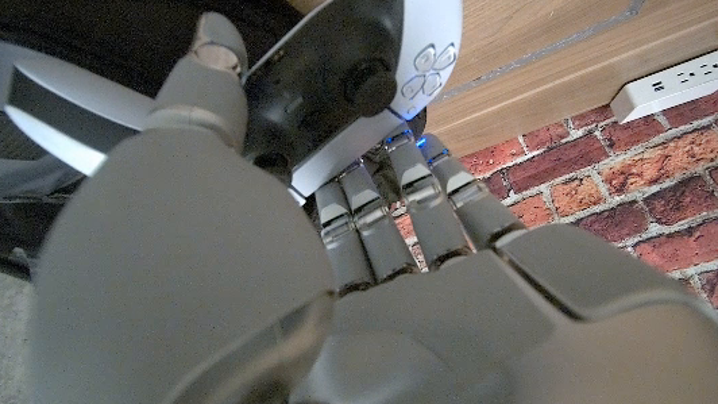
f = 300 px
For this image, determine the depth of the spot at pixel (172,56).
Its depth is about 14.9cm.
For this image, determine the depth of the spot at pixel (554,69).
Its depth is about 44.2cm.
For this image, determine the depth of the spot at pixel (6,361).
Its depth is about 66.1cm.
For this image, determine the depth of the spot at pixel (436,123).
Its depth is about 50.9cm.
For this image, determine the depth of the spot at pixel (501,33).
Its depth is about 34.9cm.
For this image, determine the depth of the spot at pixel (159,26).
Its depth is about 14.5cm.
